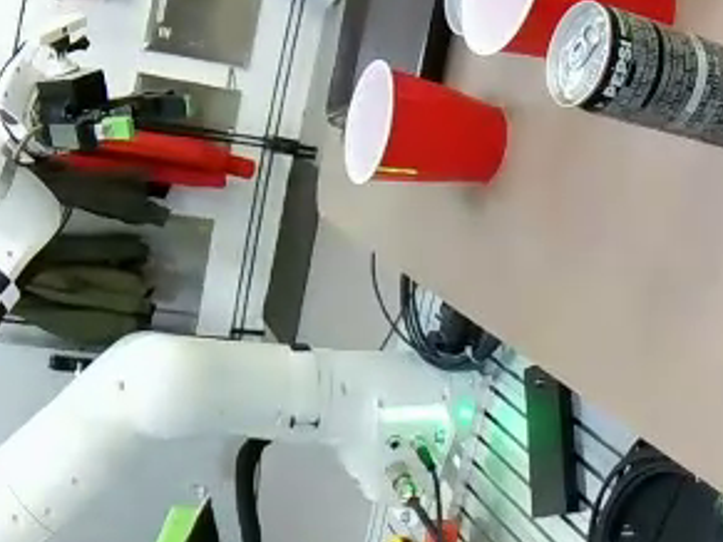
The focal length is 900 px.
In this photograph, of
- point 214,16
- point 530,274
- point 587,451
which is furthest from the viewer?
point 214,16

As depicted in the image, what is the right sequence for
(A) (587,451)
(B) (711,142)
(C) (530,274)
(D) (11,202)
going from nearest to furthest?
1. (B) (711,142)
2. (C) (530,274)
3. (A) (587,451)
4. (D) (11,202)

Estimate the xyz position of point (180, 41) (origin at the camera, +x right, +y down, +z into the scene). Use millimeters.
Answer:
(-870, -1079, 4127)

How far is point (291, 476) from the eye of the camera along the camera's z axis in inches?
170.38

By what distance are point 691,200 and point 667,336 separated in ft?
0.259

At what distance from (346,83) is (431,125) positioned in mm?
428

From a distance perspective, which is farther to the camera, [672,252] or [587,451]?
[587,451]

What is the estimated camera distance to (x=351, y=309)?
3696 mm

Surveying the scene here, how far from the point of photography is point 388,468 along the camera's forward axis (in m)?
1.006

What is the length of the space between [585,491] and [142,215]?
12.452 feet

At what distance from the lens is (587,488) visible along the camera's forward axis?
30.91 inches

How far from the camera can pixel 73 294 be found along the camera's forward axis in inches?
170.24

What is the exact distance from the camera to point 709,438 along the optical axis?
0.447 m

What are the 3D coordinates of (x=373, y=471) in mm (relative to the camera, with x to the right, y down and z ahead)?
(12, 228, 1014)

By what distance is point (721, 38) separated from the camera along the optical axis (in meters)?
0.466

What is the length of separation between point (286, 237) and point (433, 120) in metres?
3.849

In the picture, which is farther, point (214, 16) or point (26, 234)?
point (214, 16)

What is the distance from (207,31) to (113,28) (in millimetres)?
450

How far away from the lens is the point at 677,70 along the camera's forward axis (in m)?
0.392

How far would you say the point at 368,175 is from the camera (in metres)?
0.680

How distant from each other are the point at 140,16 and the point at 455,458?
3546 mm

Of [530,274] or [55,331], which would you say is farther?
[55,331]

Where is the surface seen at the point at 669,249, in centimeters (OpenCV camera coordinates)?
(17.7, -1.2, 49.8)
